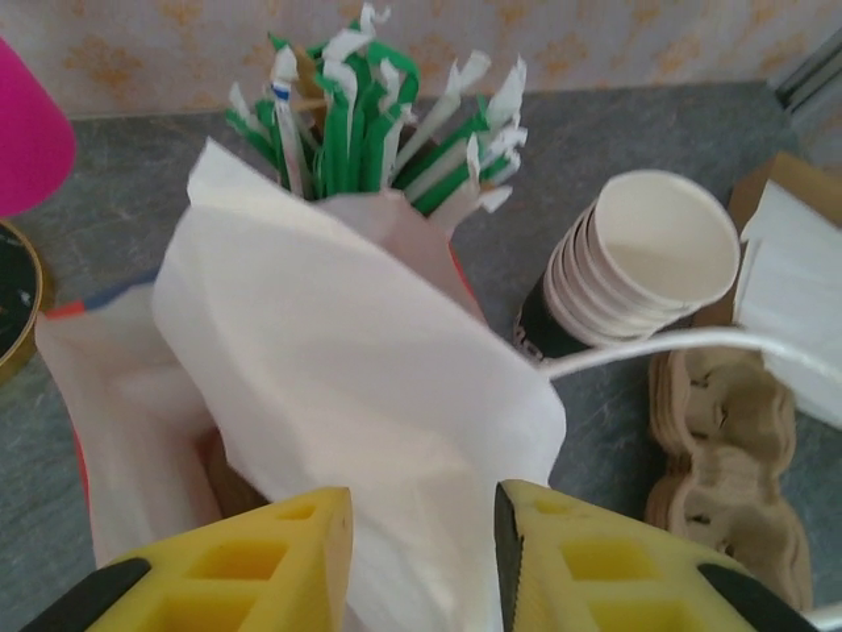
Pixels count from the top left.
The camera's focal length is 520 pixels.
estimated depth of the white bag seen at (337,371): 13.1 centimeters
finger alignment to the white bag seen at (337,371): left 2.1 centimeters and up 0.2 centimeters
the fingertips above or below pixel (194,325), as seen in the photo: below
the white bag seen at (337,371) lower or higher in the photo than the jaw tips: higher
